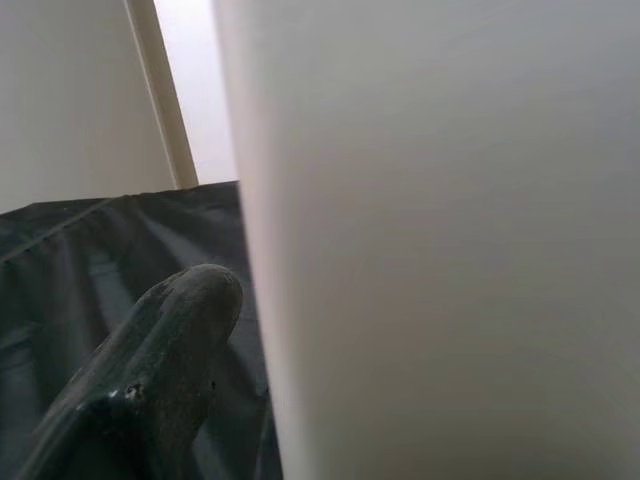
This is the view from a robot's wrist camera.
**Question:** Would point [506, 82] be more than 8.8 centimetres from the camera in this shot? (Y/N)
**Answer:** N

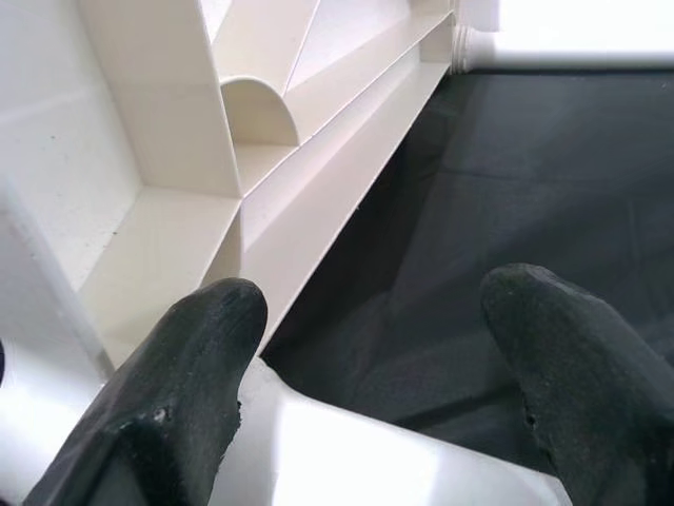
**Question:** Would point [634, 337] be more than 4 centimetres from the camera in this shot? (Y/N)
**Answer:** Y

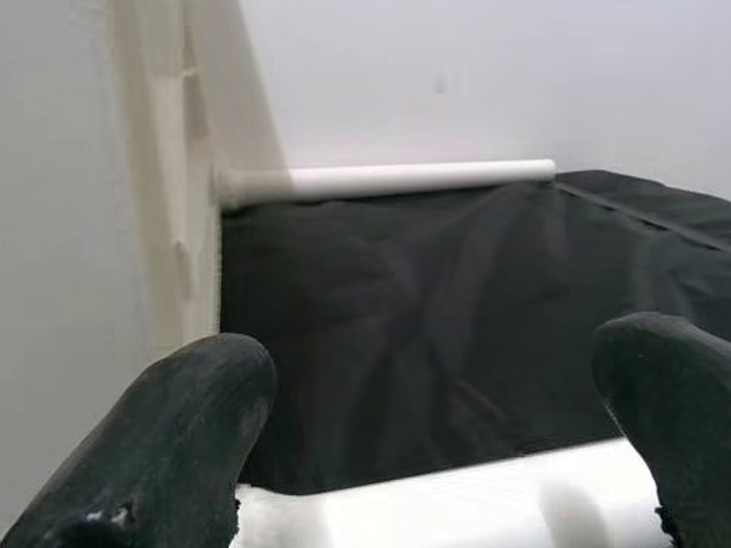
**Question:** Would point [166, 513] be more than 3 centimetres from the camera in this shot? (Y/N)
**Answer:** Y

